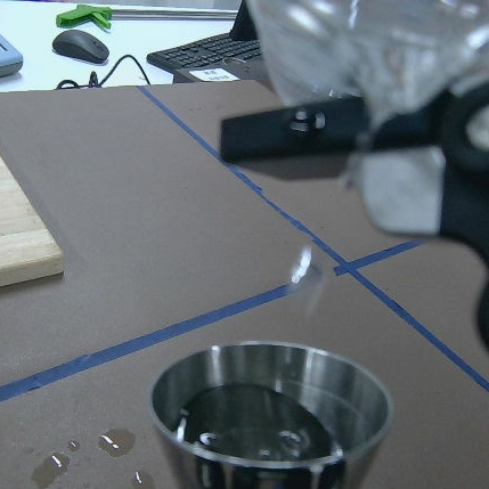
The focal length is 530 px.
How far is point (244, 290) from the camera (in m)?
0.43
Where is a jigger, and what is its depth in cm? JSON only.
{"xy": [272, 428], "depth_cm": 15.9}
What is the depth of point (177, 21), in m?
1.33
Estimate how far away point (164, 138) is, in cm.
60.8
